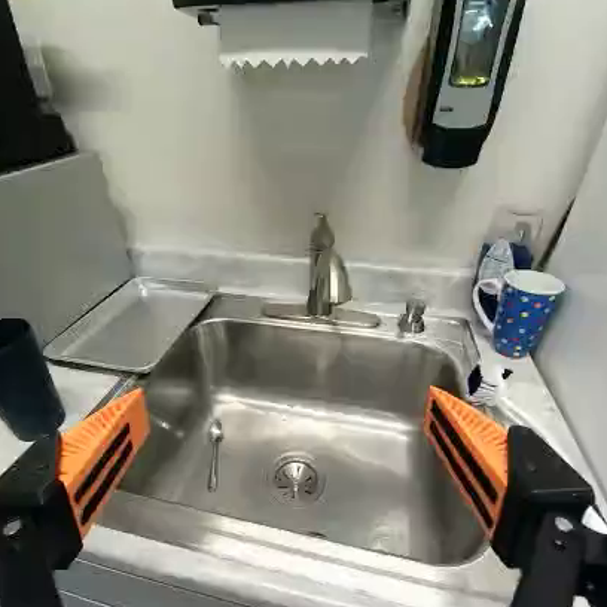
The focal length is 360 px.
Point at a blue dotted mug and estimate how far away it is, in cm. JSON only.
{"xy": [522, 314], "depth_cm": 59.7}
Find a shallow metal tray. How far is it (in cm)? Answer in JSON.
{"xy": [134, 326], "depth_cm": 76.2}
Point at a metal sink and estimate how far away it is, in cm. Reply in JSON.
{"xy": [389, 393], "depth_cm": 76.4}
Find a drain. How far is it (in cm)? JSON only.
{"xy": [298, 478], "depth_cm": 70.1}
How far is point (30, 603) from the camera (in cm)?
8.5
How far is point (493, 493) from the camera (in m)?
0.12
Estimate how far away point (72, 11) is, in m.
0.66
